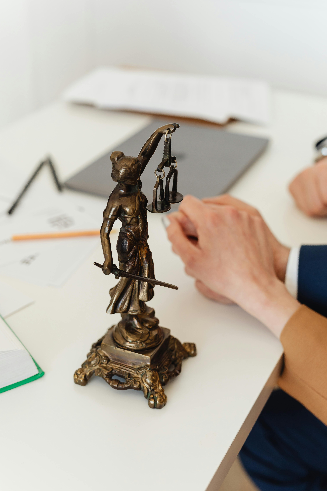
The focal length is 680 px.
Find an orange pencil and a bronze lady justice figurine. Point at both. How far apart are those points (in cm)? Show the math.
Orange pencil: at (56, 234), depth ≈ 68.9 cm
Bronze lady justice figurine: at (131, 294), depth ≈ 50.3 cm
Gap in the image plane ≈ 9.6 cm
Depth gap = 68.9 - 50.3 = 18.6 cm
Total distance = √(gap in the image plane² + depth gap²) = √(9.6² + 18.6²) = 20.9 cm
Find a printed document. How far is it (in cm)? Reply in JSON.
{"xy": [174, 95], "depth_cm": 103.8}
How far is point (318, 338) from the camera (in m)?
0.545
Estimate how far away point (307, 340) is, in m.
0.547
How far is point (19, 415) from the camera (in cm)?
49.5
